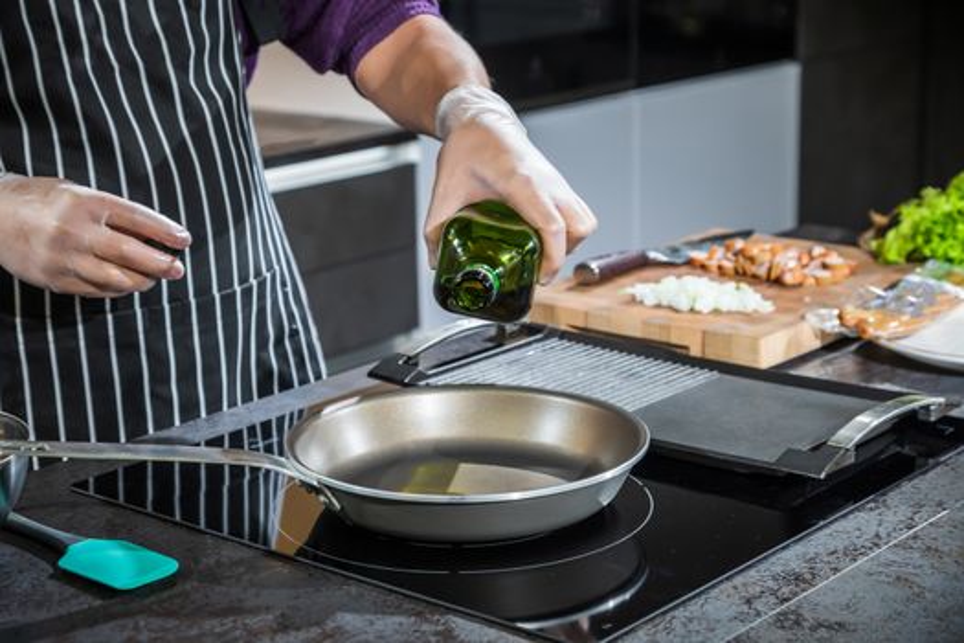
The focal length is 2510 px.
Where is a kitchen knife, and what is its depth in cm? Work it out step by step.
Position in the image: (647, 258)
Opposite edges: (573, 274), (751, 232)
Apparent span = √((751 - 573)² + (274 - 232)²) = 183 px
True span ≈ 19.5 cm
Depth = focal length × true span / apparent span = 2510 × 19.5 / 183 = 267.5 cm
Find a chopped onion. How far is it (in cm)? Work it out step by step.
Position in the image: (700, 296)
Opposite edges: (623, 291), (772, 304)
Apparent span = √((772 - 623)² + (304 - 291)²) = 150 px
True span ≈ 15.1 cm
Depth = focal length × true span / apparent span = 2510 × 15.1 / 150 = 252.7 cm
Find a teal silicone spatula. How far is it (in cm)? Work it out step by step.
Position in the image: (98, 555)
Opposite edges: (6, 526), (166, 577)
Apparent span = √((166 - 6)² + (577 - 526)²) = 168 px
True span ≈ 12.3 cm
Depth = focal length × true span / apparent span = 2510 × 12.3 / 168 = 183.8 cm
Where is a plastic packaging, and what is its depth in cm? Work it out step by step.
Position in the image: (889, 309)
Opposite edges: (814, 326), (963, 293)
Apparent span = √((963 - 814)² + (326 - 293)²) = 153 px
True span ≈ 14.9 cm
Depth = focal length × true span / apparent span = 2510 × 14.9 / 153 = 244.4 cm
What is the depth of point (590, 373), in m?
2.258
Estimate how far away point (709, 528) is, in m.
1.910
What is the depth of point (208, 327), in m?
2.422
